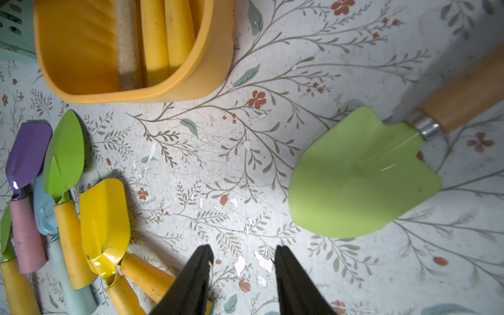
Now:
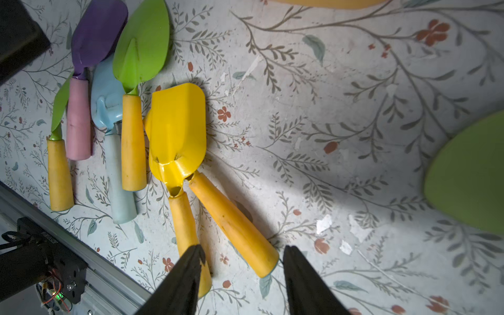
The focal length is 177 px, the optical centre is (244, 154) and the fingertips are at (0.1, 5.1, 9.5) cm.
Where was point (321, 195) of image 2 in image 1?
[230, 241]
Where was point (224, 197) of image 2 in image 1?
[155, 269]
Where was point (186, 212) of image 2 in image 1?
[125, 295]
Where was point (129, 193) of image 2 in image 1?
[84, 288]
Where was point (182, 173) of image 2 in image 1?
[113, 261]
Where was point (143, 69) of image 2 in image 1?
[66, 179]
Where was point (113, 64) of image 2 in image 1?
[43, 179]
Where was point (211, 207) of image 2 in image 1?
[142, 284]
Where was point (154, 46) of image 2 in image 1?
[71, 157]
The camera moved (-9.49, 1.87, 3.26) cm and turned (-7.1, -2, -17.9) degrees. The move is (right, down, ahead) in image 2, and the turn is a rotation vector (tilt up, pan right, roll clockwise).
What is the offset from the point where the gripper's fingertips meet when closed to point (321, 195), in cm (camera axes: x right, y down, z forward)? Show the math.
Same point in image 1: (230, 241)
Lens distortion: small
With the camera's turn undone = (230, 241) rotated by (7.1, 2, 17.9) degrees = (215, 208)
Shift in x = 215 - 321 = -106 px
Pixels from centre = 215 - 244 = -29 px
Depth = (focal length × move right - pixels from centre × move ahead) / shift = (177 × (-9.49) - (-29) × 3.26) / (-106) = (-1679.73 - (-94.54)) / (-106) = -1585.19 / (-106) = 15.0 cm
Right of the camera ≈ 6.6 cm
Down from the camera ≈ 3.3 cm
From the fingertips = (right, down, depth) - fingertips = (6.6, 3.3, 15.0) - (0.1, 5.1, 9.5) = (6.5, -1.8, 5.5) cm
Between the fingers? no
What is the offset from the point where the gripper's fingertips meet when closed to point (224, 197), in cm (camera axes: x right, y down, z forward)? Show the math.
Same point in image 1: (155, 269)
Lens distortion: small
With the camera's turn undone = (155, 269) rotated by (7.1, 2, 17.9) degrees = (142, 210)
Shift in x = 142 - 224 = -82 px
Pixels from centre = 142 - 244 = -102 px
Depth = (focal length × move right - pixels from centre × move ahead) / shift = (177 × (-9.49) - (-102) × 3.26) / (-82) = (-1679.73 - (-332.52)) / (-82) = -1347.21 / (-82) = 16.4 cm
Right of the camera ≈ -1.9 cm
Down from the camera ≈ 3.7 cm
From the fingertips = (right, down, depth) - fingertips = (-1.9, 3.7, 16.4) - (0.1, 5.1, 9.5) = (-2.0, -1.4, 6.9) cm
Between the fingers? no
